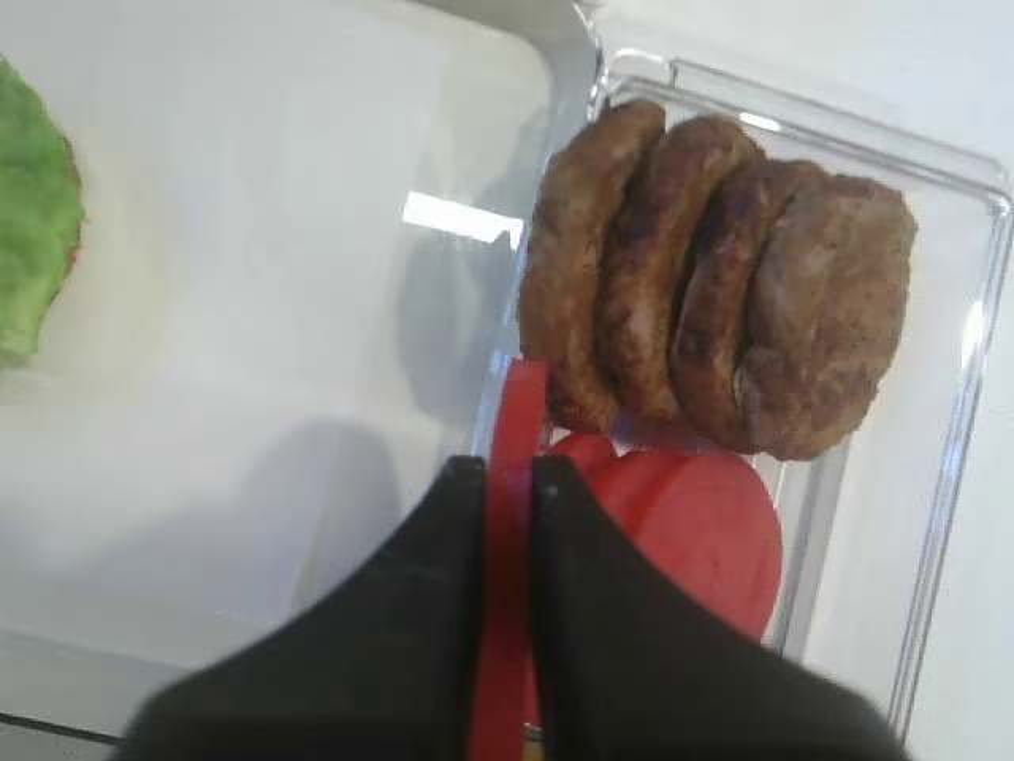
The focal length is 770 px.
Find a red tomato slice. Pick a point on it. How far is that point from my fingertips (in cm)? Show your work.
Where the fingertips would meet: at (508, 515), depth ≈ 12.2 cm
Red tomato slice: at (590, 451), depth ≈ 22.0 cm
Ahead = object depth − fingertip depth = 22.0 − 12.2 = 9.8 cm
Right of the fingertips ≈ 2.3 cm
Down from the fingertips ≈ 0.2 cm
Distance = √(ahead² + right² + down²) = √(9.8² + 2.3² + 0.2²) = 10.1 cm
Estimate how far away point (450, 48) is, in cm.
26.2
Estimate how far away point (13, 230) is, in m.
0.22
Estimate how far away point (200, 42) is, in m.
0.25
